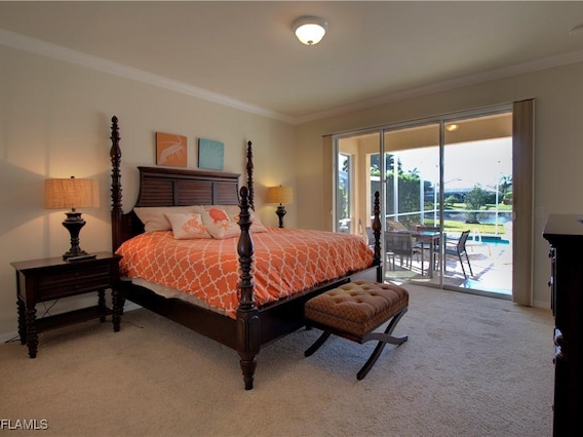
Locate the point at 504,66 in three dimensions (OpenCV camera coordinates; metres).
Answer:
(2.45, -1.75, 3.46)

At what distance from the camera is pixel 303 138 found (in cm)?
571

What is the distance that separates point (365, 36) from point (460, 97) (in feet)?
6.04

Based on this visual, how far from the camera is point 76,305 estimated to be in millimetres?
3334

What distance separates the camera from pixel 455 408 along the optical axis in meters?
1.81

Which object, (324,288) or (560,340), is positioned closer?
(560,340)

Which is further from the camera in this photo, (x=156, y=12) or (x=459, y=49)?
(x=459, y=49)

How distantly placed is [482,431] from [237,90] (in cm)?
429

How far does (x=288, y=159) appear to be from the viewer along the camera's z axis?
18.7 feet

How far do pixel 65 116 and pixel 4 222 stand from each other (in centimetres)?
114

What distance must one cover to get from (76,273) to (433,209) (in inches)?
167

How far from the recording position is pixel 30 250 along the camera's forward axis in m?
3.06

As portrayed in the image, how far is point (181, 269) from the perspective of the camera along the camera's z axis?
2.54m

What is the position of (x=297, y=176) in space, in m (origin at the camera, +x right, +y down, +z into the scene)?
(0.11, -0.78, 5.83)

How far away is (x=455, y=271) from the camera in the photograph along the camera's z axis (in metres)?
4.30

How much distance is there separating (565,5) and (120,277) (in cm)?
459

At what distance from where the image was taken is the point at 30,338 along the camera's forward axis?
2.56 metres

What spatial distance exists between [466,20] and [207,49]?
2.37m

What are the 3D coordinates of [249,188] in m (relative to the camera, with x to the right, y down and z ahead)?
(-0.65, -0.48, 4.93)

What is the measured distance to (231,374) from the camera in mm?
2259

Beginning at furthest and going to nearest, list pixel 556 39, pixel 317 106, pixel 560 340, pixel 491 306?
pixel 317 106, pixel 491 306, pixel 556 39, pixel 560 340

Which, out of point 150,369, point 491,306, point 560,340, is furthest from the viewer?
point 491,306

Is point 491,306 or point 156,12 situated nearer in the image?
point 156,12
